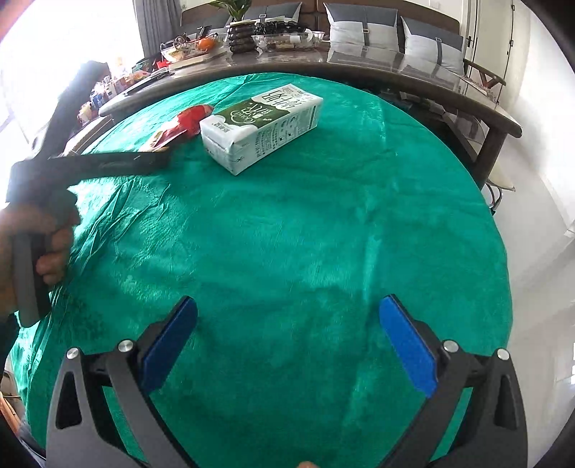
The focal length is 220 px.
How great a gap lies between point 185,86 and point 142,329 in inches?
21.57

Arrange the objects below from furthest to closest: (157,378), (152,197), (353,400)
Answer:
(152,197)
(353,400)
(157,378)

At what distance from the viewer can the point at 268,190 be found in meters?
0.17

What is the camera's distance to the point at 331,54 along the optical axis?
434 millimetres

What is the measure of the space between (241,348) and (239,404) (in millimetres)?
30

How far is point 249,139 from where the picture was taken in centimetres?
15.8

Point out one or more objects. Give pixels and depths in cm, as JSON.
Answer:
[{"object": "carton", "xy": [262, 124], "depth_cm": 16.0}]

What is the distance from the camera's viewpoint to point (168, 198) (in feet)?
0.55

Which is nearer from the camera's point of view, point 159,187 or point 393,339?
point 393,339

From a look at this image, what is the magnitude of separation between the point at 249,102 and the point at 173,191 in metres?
0.11

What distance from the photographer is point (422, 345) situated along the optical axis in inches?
2.57

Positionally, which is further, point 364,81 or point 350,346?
point 364,81

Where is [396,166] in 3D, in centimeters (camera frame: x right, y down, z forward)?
(10.1, -6.6, 17.8)

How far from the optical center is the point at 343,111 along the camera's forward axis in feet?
0.82

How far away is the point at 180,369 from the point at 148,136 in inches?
12.33

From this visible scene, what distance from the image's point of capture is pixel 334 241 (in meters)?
0.14

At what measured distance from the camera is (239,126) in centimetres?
15.6

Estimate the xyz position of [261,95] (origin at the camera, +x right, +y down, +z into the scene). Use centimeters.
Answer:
(-2.5, -14.1, 18.5)
